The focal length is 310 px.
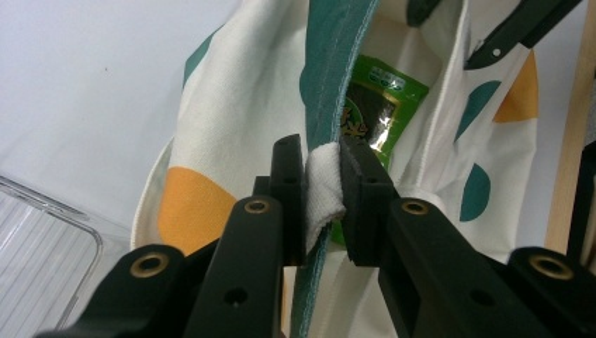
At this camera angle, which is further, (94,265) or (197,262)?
(94,265)

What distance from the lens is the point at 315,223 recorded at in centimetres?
8.9

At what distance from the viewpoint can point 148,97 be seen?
0.805 ft

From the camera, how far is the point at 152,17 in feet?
0.88

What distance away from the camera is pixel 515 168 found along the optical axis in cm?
21.6

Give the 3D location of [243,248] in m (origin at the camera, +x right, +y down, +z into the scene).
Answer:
(-0.011, 0.016, 0.062)

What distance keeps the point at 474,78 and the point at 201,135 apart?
0.591 ft

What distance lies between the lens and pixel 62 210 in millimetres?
216

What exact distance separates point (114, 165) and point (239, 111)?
12.3 cm

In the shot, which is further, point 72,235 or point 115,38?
point 115,38

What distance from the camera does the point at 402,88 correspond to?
235mm

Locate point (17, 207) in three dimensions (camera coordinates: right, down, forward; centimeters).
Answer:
(-19.8, 2.7, 21.4)

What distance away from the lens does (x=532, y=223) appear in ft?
0.77

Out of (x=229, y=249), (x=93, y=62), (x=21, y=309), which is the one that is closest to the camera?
(x=229, y=249)

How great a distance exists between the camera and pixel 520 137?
22.0 centimetres

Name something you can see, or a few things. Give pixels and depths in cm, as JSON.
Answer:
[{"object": "green packet", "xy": [377, 106], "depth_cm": 23.2}]

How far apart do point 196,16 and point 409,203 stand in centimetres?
27.0

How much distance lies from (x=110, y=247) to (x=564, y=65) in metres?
0.41
